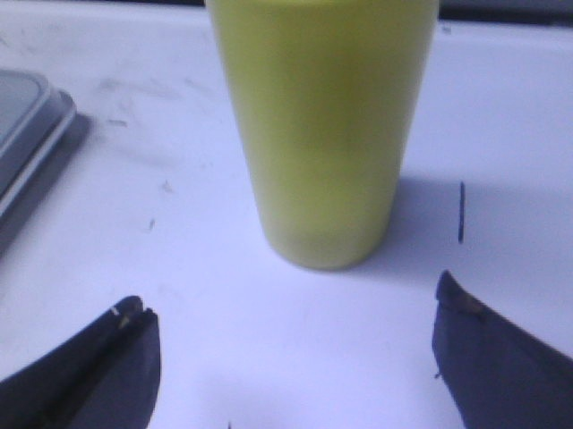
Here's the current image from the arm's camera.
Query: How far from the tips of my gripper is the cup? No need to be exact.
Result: Approximately 7 cm.
